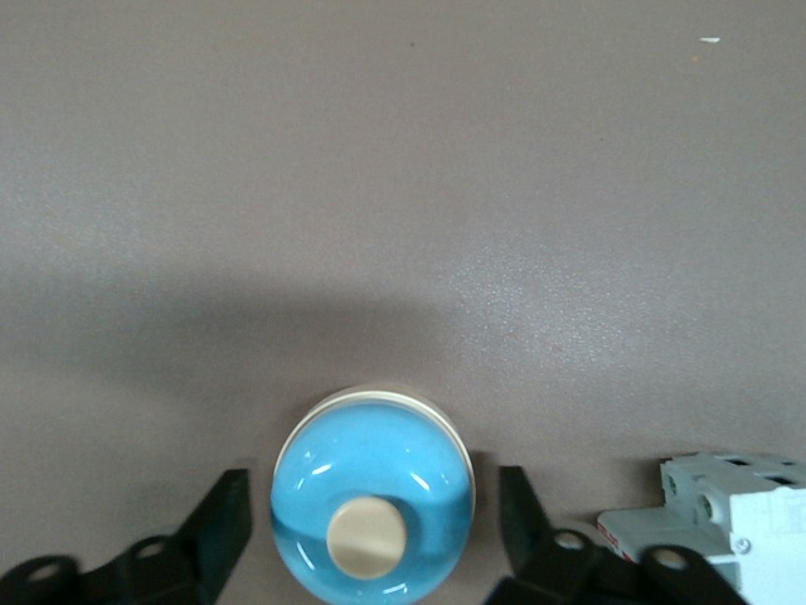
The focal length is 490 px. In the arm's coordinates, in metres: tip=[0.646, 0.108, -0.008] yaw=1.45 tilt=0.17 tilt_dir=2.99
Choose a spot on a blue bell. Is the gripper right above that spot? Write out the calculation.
Blue bell: pixel (373, 474)
Going straight down, the gripper lands at: (373, 481)
Gap right in the picture ~ 0.001 m
Gap up in the picture ~ 0.014 m
Picture right, in the arm's axes = (cos(yaw), sin(yaw)) = (cos(1.45), sin(1.45)) = (0.121, 0.993)
Picture up, in the arm's axes = (-sin(yaw), cos(yaw)) = (-0.993, 0.121)
Move = gap right * picture right + gap up * picture up = 0.001 * (0.121, 0.993) + 0.014 * (-0.993, 0.121) = (-0.014, 0.003) m
Target = tip + move = (0.646, 0.108) + (-0.014, 0.003) = (0.632, 0.111) m
Distance to move = sqrt((-0.014)**2 + 0.003**2) = 0.014 m
Lined up (within 0.02 m)? 0.014 < 0.02, so yes
